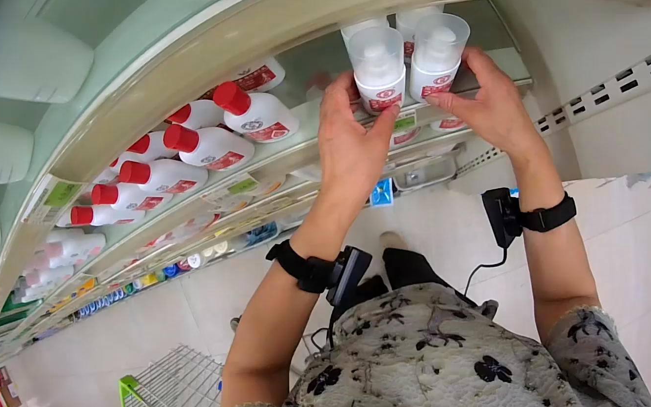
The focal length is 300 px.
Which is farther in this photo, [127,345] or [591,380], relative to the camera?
[127,345]

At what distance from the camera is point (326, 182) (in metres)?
0.29

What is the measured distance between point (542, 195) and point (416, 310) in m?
0.18

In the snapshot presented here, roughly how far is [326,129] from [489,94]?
16.0cm

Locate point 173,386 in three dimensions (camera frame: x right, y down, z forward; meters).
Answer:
(-0.475, 0.500, 0.686)

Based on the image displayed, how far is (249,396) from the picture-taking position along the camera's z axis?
0.26 metres

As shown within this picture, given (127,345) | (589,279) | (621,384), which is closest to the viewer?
(621,384)

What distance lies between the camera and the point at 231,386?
0.838ft

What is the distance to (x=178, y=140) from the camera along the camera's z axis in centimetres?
25.4

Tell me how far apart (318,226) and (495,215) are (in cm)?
20.7

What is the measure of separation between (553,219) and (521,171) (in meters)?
0.07

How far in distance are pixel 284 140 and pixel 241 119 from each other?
9.0 centimetres

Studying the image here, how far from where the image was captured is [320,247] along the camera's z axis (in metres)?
0.29

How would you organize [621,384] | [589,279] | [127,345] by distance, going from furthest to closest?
[127,345]
[589,279]
[621,384]

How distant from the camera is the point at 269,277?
295mm

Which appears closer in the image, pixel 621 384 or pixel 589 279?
pixel 621 384

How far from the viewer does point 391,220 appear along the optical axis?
125.9 centimetres

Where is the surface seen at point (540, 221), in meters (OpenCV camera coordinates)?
(0.227, 0.012, 0.263)

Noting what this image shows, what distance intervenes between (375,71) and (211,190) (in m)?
0.26

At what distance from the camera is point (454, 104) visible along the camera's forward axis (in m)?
0.28

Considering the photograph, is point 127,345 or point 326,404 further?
point 127,345

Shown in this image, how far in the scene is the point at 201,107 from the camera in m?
0.29

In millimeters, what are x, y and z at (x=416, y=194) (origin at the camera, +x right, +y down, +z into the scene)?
(373, -43, 1211)
